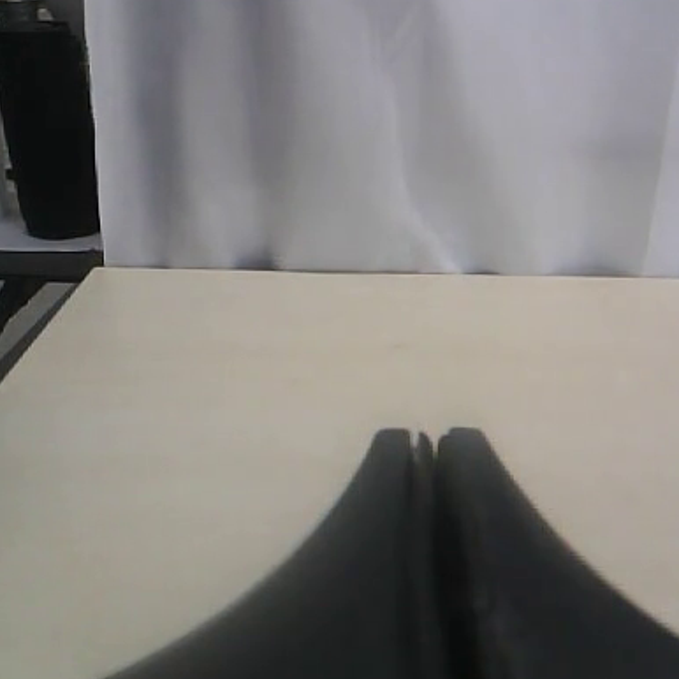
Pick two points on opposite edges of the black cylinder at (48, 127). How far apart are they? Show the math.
Actual size ≈ 19.6 cm
Opposite edges: (31, 23), (67, 238)
Size in pixels = √((67 − 31)² + (238 − 23)²) = 218 px
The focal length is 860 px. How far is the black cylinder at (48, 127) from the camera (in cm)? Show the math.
Distance from the camera = focal length × actual size ÷ size in pixels = 860 × 19.6 ÷ 218 = 77.3 cm
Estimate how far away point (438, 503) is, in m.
0.100
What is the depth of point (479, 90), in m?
0.624
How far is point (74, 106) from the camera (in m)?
0.785
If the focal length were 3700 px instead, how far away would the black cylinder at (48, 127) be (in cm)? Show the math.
Distance from the camera = focal length × actual size ÷ size in pixels = 3700 × 19.6 ÷ 218 = 332.7 cm
